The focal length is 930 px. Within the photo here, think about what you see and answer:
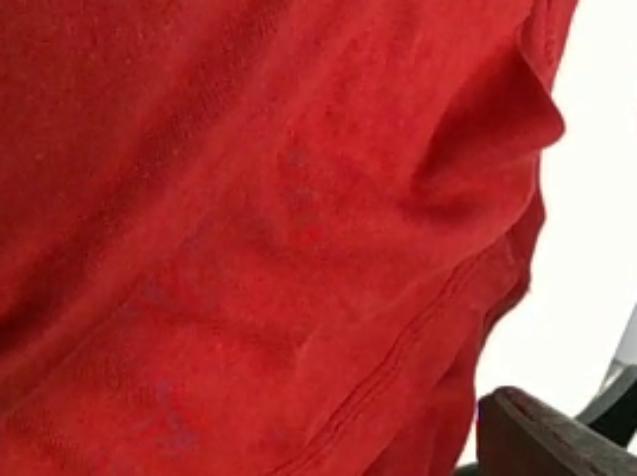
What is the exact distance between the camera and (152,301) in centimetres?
17.2

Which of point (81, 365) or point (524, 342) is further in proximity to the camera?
point (524, 342)

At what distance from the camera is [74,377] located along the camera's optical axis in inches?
6.30

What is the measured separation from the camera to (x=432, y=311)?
280 mm

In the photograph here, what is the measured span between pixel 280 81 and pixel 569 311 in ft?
1.331

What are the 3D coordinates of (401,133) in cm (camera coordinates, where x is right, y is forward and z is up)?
(2.0, 22.7, 2.5)

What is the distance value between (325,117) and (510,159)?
0.288ft

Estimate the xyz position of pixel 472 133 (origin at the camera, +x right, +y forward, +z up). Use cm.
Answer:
(4.2, 25.8, 2.8)

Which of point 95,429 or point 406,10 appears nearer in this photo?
point 95,429

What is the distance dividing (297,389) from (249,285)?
0.139 feet

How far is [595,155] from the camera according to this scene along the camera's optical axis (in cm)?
42.0

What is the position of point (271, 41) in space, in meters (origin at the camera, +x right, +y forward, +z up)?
(-0.008, 0.159, 0.033)

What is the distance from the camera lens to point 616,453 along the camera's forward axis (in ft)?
0.357

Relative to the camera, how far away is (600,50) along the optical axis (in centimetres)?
35.3

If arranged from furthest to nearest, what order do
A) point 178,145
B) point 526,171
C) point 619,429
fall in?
point 619,429
point 526,171
point 178,145

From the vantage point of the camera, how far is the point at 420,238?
24.1 centimetres

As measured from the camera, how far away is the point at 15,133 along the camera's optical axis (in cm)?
12.0

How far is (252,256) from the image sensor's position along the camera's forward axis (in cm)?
19.1

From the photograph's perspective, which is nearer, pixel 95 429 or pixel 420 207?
pixel 95 429

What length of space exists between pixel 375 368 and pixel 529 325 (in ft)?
0.750

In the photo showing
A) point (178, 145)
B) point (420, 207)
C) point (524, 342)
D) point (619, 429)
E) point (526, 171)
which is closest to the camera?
point (178, 145)

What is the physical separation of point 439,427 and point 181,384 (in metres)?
0.162
